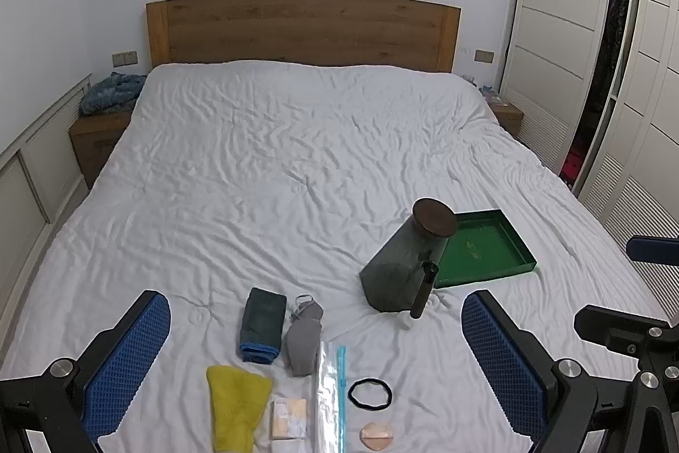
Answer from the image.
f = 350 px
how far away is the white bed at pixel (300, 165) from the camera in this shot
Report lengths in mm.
About 1110 mm
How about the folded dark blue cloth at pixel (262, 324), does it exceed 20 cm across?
Nope
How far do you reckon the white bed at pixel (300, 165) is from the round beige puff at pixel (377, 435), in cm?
About 82.5 cm
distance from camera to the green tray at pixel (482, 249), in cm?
About 83.7 cm
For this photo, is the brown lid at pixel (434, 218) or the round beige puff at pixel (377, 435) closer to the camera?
The round beige puff
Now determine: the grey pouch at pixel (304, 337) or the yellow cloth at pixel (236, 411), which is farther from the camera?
The grey pouch
